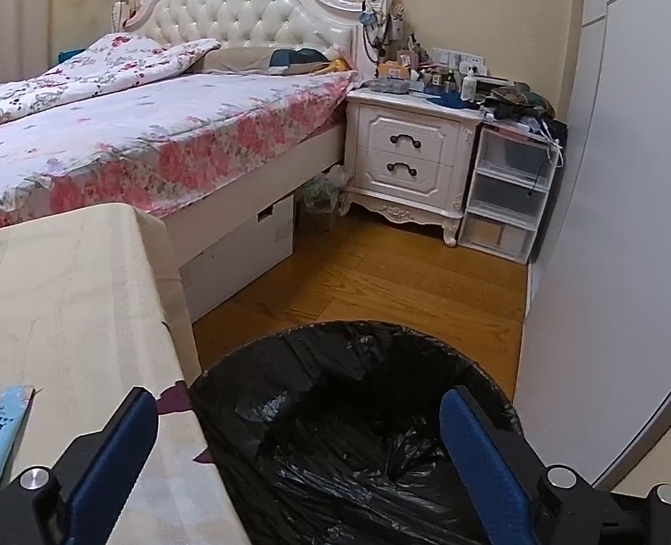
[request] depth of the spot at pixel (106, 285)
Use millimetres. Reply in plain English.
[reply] The camera sees the spot at pixel (106, 285) at a depth of 294 millimetres.
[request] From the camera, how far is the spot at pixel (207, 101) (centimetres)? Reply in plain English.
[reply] In camera coordinates, the spot at pixel (207, 101) has a depth of 108.0 centimetres.
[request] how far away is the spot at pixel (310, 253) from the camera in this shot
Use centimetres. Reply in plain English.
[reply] The range from the camera to the spot at pixel (310, 253) is 154.4 centimetres.
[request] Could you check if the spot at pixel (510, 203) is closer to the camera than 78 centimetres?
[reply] no
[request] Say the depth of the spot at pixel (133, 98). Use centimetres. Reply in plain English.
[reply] In this image, the depth of the spot at pixel (133, 98) is roughly 112.4 centimetres.
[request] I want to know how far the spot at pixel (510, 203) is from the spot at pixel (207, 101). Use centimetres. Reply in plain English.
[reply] Going straight from the spot at pixel (510, 203) to the spot at pixel (207, 101) covers 117.1 centimetres.
